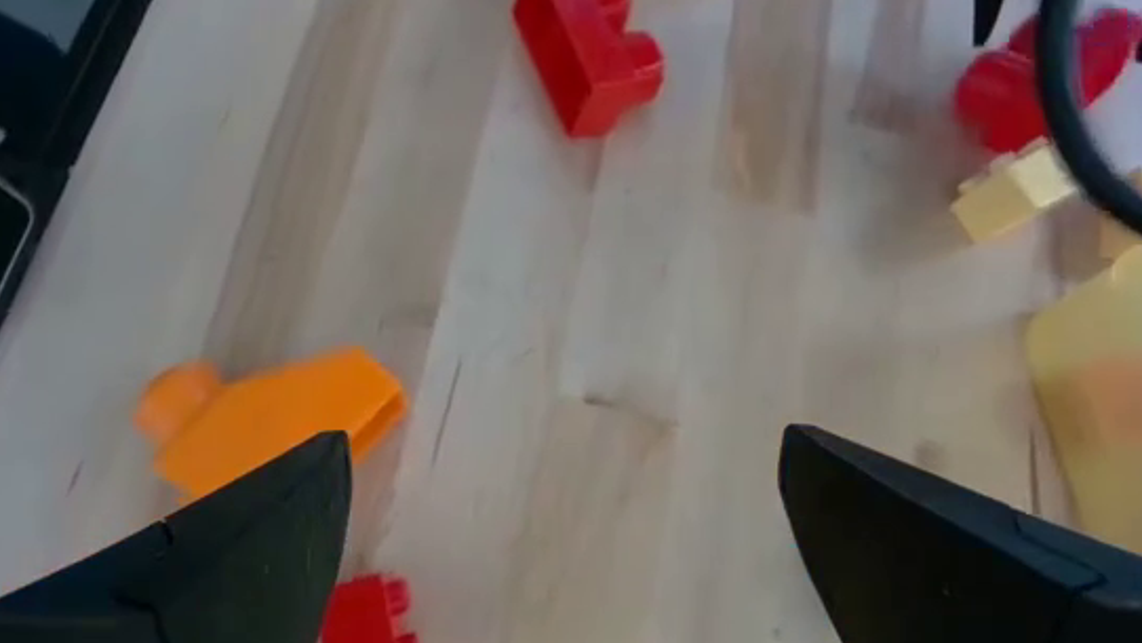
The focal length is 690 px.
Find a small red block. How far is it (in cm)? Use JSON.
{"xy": [597, 62], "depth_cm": 24.4}
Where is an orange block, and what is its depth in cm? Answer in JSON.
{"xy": [222, 426], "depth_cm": 19.5}
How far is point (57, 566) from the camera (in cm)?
21.0
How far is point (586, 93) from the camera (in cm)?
24.7
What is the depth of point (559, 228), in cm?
25.8
